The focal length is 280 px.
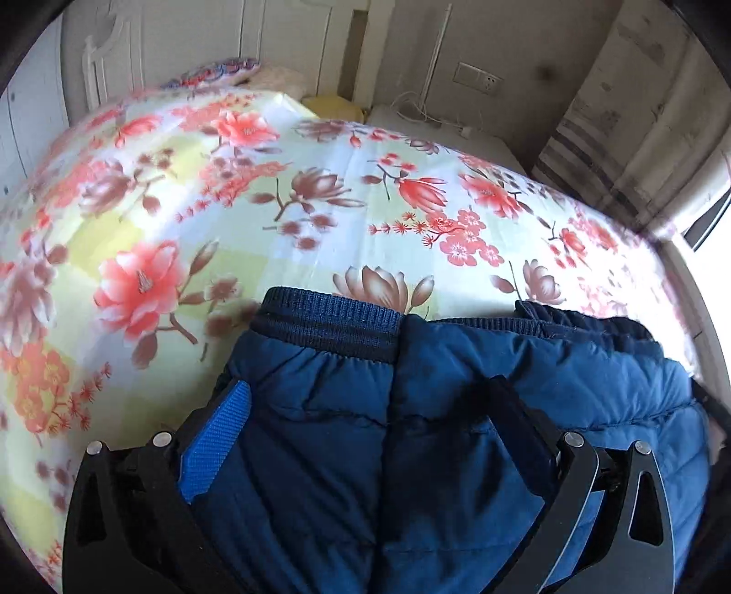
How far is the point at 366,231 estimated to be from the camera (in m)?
0.21

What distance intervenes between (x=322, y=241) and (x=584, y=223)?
38.5cm

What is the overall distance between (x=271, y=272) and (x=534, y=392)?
166 millimetres

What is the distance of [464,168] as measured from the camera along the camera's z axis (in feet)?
1.01

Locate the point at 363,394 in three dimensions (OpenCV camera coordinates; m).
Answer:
(-0.002, 0.037, 0.110)

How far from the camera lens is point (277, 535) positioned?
0.08 metres

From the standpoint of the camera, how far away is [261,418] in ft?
0.35

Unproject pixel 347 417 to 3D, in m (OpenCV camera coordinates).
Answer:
(-0.008, 0.046, 0.106)

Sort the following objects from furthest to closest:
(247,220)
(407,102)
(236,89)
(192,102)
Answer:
(407,102) → (236,89) → (192,102) → (247,220)

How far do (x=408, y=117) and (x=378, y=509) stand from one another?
1.01 m

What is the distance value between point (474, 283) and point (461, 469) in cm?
13.8

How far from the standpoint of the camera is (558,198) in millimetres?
340

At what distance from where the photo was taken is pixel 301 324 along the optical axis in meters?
0.12

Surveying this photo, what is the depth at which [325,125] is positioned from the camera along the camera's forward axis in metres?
0.31

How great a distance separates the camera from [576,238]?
0.28 m

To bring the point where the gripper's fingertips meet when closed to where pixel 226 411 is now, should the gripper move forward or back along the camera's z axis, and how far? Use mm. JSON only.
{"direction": "back", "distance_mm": 44}

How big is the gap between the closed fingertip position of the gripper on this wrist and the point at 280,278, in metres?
0.09

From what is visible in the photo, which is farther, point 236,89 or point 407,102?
point 407,102

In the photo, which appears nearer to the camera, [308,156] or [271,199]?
[271,199]

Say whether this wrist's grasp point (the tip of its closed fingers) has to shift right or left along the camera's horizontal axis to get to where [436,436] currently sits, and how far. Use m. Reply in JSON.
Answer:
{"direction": "right", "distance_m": 0.028}

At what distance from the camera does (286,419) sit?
105 millimetres

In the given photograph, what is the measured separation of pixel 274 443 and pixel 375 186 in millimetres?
222

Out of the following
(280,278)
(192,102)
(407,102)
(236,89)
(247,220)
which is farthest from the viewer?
(407,102)

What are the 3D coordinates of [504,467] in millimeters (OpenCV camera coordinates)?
(57, 69, 93)

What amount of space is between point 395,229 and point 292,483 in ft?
0.61

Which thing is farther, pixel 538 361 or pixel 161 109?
pixel 161 109

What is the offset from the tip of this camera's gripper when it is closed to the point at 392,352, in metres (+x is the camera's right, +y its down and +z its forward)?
(0.011, -0.013, -0.012)
